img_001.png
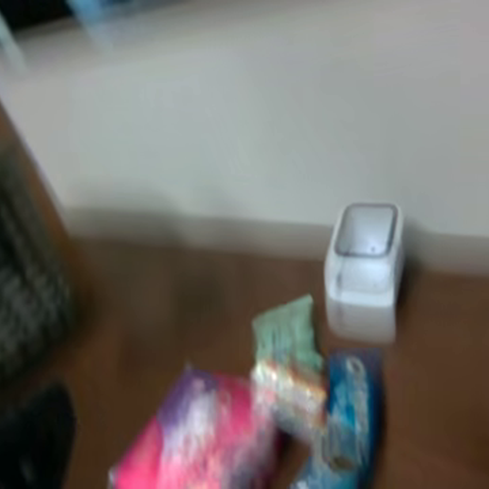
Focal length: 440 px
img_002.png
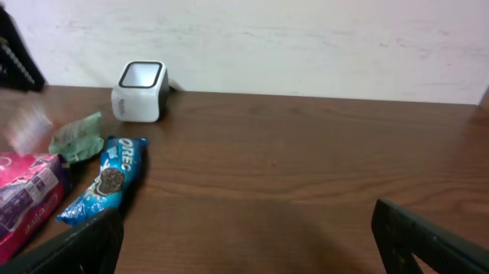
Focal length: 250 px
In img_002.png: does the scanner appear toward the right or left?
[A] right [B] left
B
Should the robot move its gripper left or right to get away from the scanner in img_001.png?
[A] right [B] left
B
